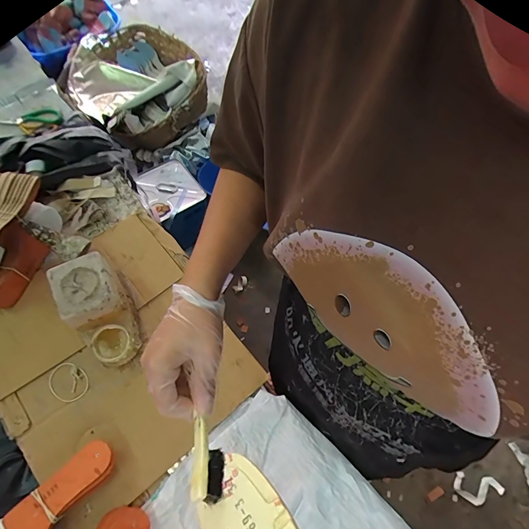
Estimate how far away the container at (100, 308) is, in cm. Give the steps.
Opposite edges: (70, 260), (127, 363)
Actual span ≈ 23.3 cm
Span in the image = √((127 − 70)² + (363 − 260)²) = 118 px
Focal length ≈ 340 px
Distance = focal length × actual span ÷ span in the image = 340 × 23.3 ÷ 118 = 67.1 cm
